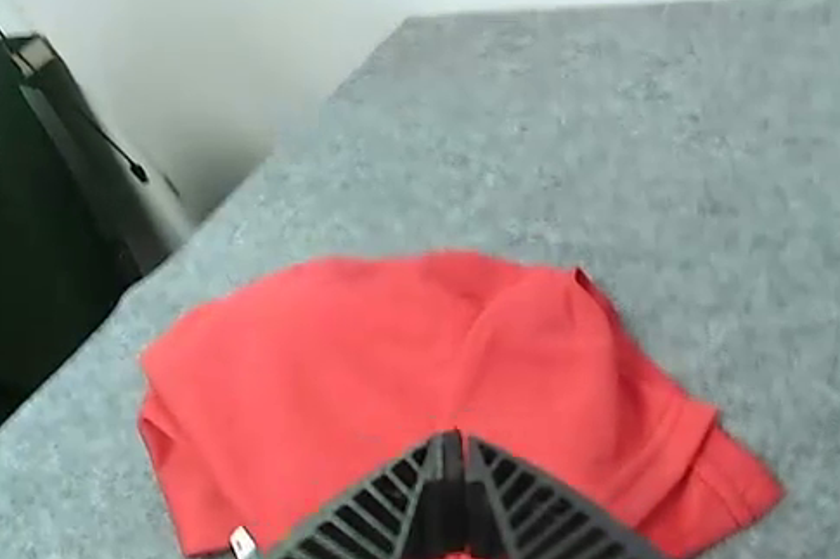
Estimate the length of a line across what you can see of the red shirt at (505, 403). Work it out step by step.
True size ≈ 23.8 cm
Edge pixels: (144, 401), (709, 405)
Size in pixels = √((709 - 144)² + (405 - 401)²) = 565 px
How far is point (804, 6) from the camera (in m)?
0.452
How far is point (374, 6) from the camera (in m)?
0.626
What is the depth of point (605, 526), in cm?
10.2
